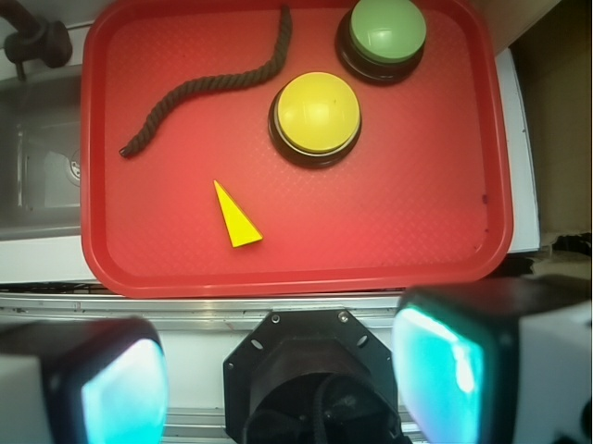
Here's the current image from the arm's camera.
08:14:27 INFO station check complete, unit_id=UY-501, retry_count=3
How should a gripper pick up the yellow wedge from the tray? Pinch it across its narrow sides
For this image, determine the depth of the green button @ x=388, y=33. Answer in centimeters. 28
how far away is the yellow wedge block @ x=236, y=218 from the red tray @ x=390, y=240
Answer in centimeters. 16
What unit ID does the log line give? The unit ID in the log line is UY-501.
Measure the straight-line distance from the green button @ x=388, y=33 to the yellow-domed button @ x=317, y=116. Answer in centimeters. 11
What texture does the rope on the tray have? Twisted strands
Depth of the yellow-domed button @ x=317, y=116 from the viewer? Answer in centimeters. 28
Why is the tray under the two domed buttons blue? The tray is not blue; it is red.
